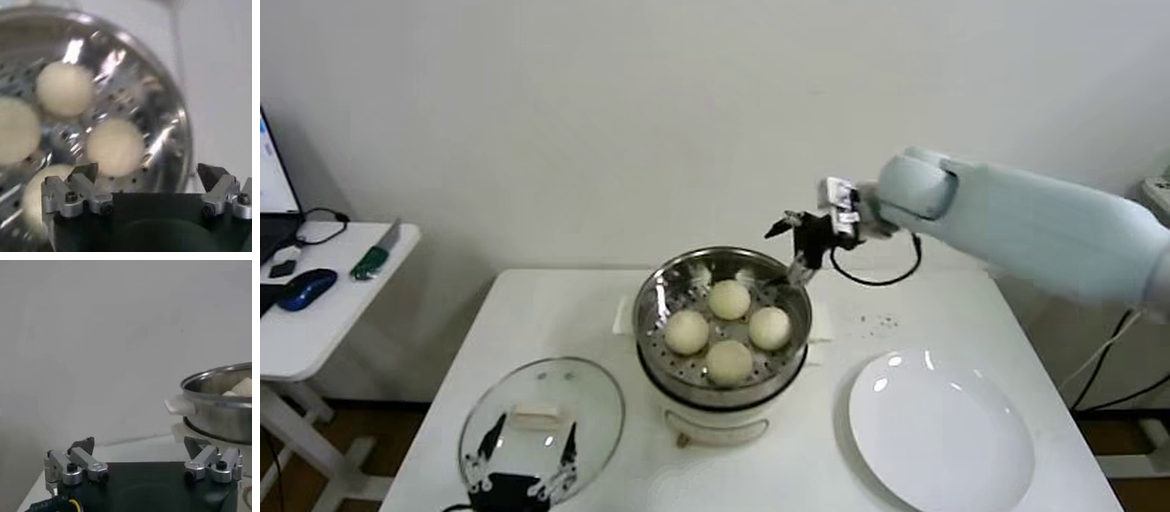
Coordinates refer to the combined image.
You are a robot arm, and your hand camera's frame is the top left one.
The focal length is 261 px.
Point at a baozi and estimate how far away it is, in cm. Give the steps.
Pixel: (64, 89)
Opposite edges: (36, 83), (92, 96)
Apparent size = sqrt((92 - 36)**2 + (96 - 83)**2) = 57 px
Real size ~ 7.2 cm
Depth = focal length * real size / apparent size = 261 * 7.2 / 57 = 33.0 cm
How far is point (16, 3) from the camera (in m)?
0.589
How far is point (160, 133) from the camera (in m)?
0.357
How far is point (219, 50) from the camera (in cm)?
57.6
